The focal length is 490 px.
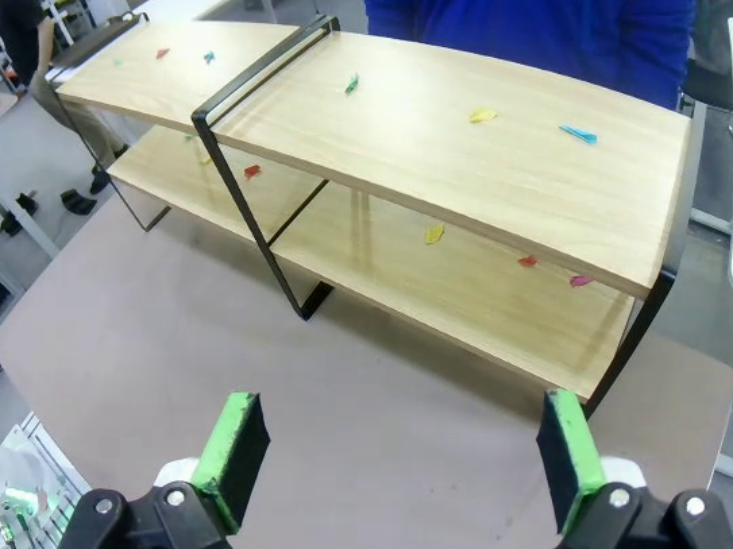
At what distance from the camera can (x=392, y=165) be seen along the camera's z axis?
1.182 feet

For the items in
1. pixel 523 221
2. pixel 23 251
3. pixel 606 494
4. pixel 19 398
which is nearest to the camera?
pixel 606 494

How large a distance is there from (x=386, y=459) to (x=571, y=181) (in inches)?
15.61

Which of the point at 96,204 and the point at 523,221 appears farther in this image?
the point at 96,204

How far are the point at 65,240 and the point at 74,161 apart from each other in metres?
0.783

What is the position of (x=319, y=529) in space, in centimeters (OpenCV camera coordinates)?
(-5.8, 30.3, 52.5)

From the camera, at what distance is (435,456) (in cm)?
55.4

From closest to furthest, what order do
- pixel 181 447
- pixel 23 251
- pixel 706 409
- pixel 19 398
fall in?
pixel 706 409, pixel 181 447, pixel 19 398, pixel 23 251

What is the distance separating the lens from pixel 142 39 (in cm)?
63.4

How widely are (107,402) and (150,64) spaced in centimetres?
50.9

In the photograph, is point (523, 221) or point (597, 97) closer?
point (523, 221)

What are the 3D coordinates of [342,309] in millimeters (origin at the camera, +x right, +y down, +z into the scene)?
(-35, 51, 701)

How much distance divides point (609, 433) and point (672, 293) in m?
1.039

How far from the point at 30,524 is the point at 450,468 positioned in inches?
30.88

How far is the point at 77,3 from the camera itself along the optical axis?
3.836 meters

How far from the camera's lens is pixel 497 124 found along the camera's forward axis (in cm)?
37.1

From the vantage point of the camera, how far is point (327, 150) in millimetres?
384

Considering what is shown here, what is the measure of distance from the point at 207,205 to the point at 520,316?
437 mm

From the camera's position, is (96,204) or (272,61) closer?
(272,61)

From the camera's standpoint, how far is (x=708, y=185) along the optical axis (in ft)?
4.975

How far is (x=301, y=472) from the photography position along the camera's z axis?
571 millimetres

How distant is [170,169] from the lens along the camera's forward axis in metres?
0.717

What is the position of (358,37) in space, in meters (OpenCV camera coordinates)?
(-0.010, -0.263, 0.497)
